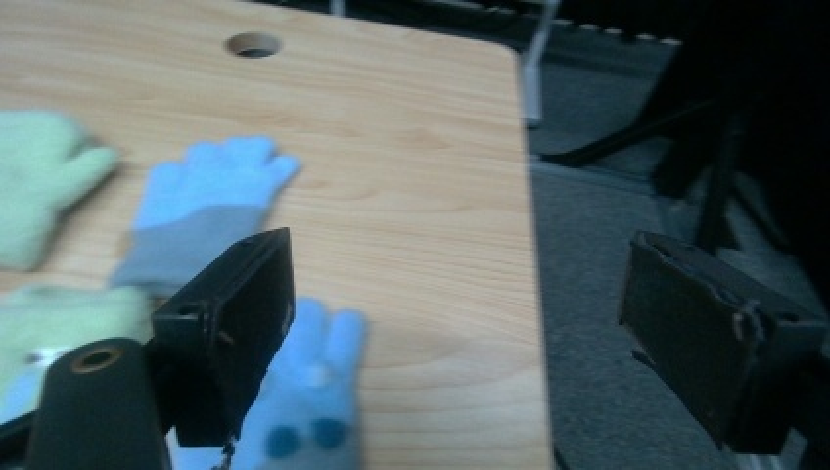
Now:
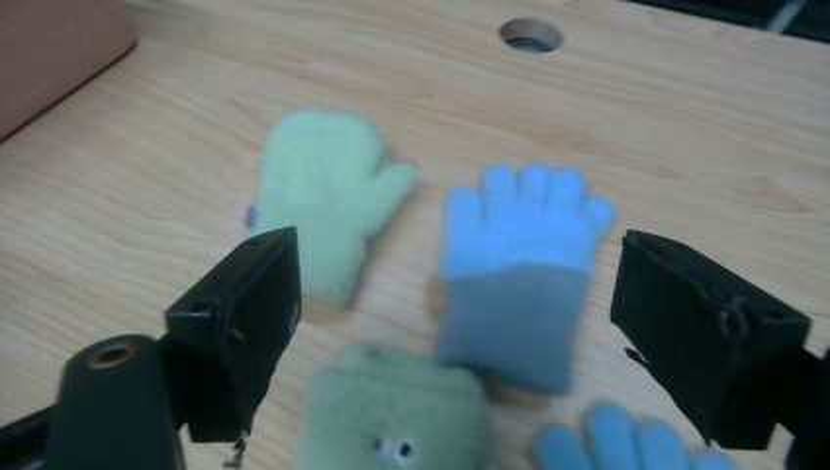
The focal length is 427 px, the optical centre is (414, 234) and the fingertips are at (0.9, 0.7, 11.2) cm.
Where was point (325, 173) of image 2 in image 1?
[15, 160]
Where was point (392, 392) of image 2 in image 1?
[47, 313]
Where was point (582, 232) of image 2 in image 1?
[263, 180]
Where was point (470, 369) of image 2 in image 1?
[134, 285]
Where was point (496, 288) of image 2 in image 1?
[177, 228]
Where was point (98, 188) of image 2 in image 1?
out of view
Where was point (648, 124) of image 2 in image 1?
[341, 101]
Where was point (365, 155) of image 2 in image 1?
[59, 142]
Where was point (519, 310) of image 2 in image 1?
[192, 239]
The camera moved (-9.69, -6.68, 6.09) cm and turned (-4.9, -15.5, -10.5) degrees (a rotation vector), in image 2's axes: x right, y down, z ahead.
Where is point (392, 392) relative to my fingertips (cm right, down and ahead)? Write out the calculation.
In image 1: (47, 313)
Lens distortion: small
Corrected for the turn = (47, 313) rotated by (4.9, 15.5, 10.5) degrees = (211, 219)
Parallax in x = 211 - 392 = -181 px
Pixels from centre = 211 - 414 = -203 px
Depth = (focal length * move right - pixels from centre * move ahead) / parallax = (427 * (-9.69) - (-203) * 6.09) / (-181) = (-4137.63 - (-1236.27)) / (-181) = -2901.36 / (-181) = 16.0 cm
Right of the camera = (x - centre x) * depth / focal length = (392 - 414) * 16.0 / 427 = -0.8 cm
Down from the camera = (y - centre y) * depth / focal length = (392 - 234) * 16.0 / 427 = 5.9 cm
From the fingertips = (right, down, depth) - fingertips = (-0.8, 5.9, 16.0) - (0.9, 0.7, 11.2) = (-1.7, 5.2, 4.8) cm
Would closing now pinch that exact spot? no
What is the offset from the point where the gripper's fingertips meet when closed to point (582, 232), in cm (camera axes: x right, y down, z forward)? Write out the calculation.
In image 1: (263, 180)
Lens distortion: small
Corrected for the turn = (263, 180) rotated by (4.9, 15.5, 10.5) degrees = (397, 131)
Parallax in x = 397 - 582 = -185 px
Pixels from centre = 397 - 414 = -17 px
Depth = (focal length * move right - pixels from centre * move ahead) / parallax = (427 * (-9.69) - (-17) * 6.09) / (-185) = (-4137.63 - (-103.53)) / (-185) = -4034.1 / (-185) = 21.8 cm
Right of the camera = (x - centre x) * depth / focal length = (582 - 414) * 21.8 / 427 = 8.6 cm
Down from the camera = (y - centre y) * depth / focal length = (232 - 234) * 21.8 / 427 = -0.1 cm
From the fingertips = (right, down, depth) - fingertips = (8.6, -0.1, 21.8) - (0.9, 0.7, 11.2) = (7.7, -0.8, 10.6) cm
Would closing now pinch that exact spot? no
